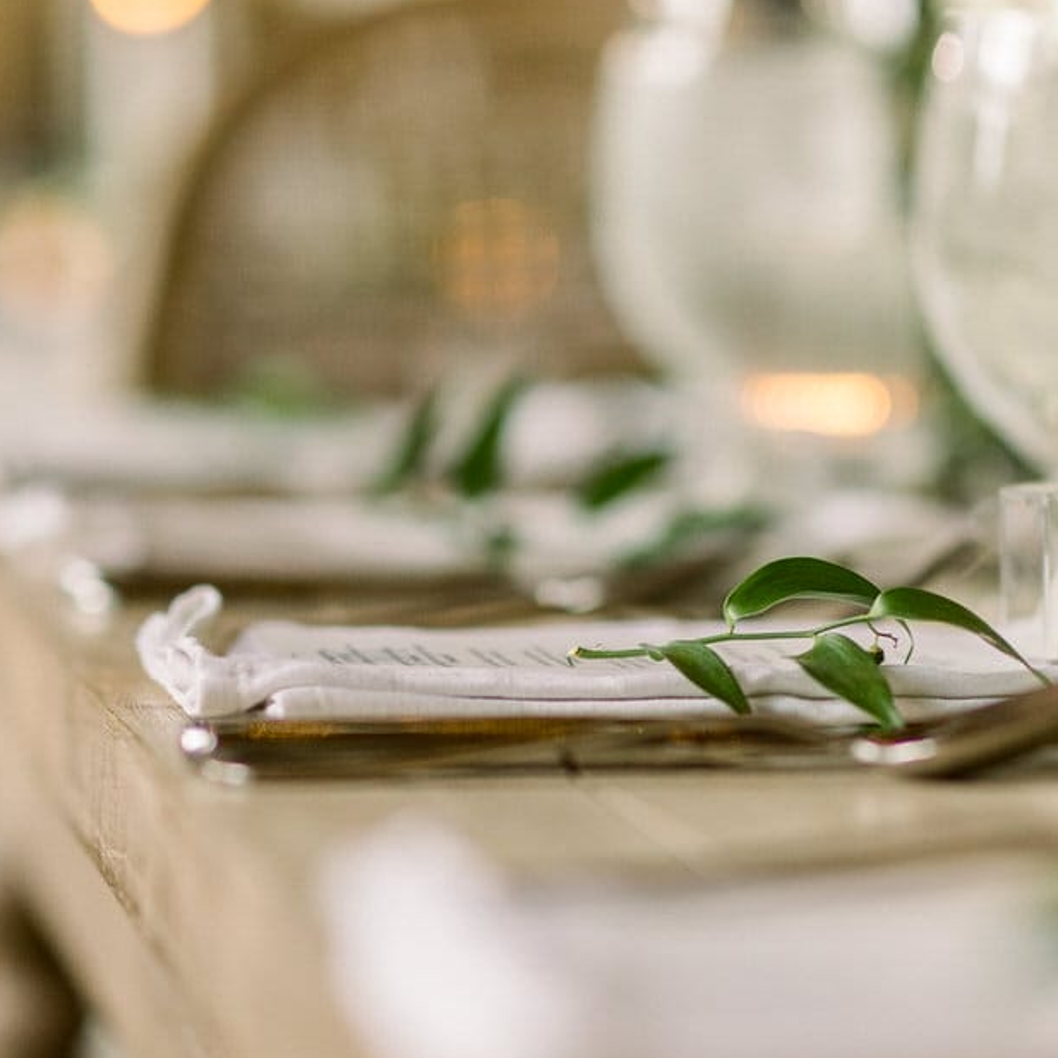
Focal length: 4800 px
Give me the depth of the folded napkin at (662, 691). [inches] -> 38.1
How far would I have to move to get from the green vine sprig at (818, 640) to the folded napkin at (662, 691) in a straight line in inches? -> 1.5
